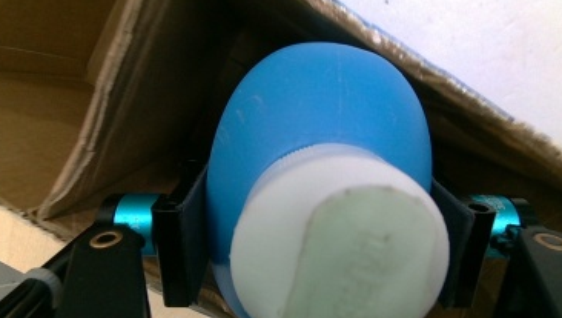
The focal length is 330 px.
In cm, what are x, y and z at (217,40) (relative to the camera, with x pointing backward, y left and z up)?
(-18.5, 3.5, 6.5)

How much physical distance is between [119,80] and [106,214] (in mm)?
38

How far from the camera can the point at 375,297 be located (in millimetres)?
60

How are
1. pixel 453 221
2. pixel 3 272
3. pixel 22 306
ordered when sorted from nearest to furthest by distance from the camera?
pixel 22 306
pixel 453 221
pixel 3 272

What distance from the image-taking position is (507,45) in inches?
9.32

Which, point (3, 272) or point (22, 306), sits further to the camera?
point (3, 272)

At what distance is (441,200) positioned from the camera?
0.287ft

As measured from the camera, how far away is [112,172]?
0.417ft

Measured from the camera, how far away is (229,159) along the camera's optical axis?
0.08 meters

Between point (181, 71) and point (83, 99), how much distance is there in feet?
0.34

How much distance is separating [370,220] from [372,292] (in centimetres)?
1.4

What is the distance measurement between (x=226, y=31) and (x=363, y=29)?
0.13 meters

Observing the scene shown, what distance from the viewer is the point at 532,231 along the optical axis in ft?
0.24

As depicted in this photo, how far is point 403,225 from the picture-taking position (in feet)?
0.19

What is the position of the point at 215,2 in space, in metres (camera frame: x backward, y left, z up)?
(-0.150, 0.029, 0.070)

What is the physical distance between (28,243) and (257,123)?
334 mm

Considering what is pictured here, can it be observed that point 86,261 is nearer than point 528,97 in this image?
Yes

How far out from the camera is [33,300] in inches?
2.43

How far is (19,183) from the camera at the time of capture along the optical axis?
4.29 inches

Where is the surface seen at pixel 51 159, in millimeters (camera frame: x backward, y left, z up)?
(-133, 92, 0)

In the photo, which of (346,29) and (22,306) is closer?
(22,306)

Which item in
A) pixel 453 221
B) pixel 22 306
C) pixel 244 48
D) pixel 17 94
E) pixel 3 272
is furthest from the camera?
pixel 3 272

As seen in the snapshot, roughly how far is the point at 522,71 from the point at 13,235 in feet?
1.47
